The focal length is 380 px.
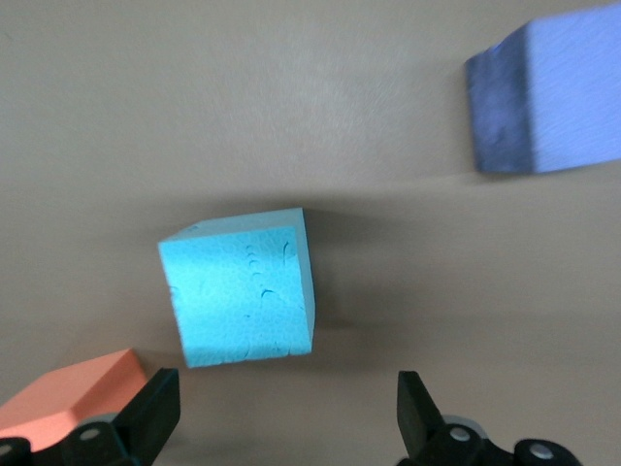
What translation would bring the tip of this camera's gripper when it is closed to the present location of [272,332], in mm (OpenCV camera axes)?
(-8, -19, 6)

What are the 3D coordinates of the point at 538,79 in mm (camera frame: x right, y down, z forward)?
(89, -62, 147)

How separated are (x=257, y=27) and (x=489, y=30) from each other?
124 millimetres

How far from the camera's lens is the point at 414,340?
234 millimetres

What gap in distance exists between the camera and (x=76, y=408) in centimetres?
18.2

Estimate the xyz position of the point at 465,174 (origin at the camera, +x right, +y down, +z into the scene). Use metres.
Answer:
(0.086, -0.036, 0.214)

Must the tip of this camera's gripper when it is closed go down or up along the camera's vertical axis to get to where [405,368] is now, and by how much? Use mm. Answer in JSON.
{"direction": "down", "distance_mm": 21}

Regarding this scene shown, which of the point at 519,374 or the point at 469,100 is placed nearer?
the point at 469,100

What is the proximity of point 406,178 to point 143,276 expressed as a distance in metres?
0.166

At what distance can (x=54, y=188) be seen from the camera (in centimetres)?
21.6

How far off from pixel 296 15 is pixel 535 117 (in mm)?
129

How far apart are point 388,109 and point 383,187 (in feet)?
0.142

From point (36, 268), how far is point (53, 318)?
0.033m

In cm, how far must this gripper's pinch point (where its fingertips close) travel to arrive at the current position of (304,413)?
9.6

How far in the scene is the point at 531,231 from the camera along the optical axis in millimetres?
220

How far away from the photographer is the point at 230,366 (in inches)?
9.38

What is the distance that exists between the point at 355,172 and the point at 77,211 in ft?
0.537

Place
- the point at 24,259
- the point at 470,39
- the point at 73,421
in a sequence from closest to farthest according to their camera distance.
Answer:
the point at 73,421 < the point at 470,39 < the point at 24,259

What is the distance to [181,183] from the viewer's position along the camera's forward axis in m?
0.215

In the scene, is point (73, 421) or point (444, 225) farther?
point (444, 225)

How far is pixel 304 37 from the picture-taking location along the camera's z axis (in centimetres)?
19.9

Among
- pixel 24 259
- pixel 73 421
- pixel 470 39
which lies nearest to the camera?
pixel 73 421

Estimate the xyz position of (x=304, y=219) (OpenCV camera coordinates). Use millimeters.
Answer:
(-5, -10, 218)

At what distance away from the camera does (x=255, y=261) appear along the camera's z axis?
6.47 inches

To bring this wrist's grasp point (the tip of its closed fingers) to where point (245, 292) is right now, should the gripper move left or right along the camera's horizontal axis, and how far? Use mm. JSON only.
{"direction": "left", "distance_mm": 20}

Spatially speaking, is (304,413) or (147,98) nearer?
(147,98)

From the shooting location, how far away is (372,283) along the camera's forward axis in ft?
0.745
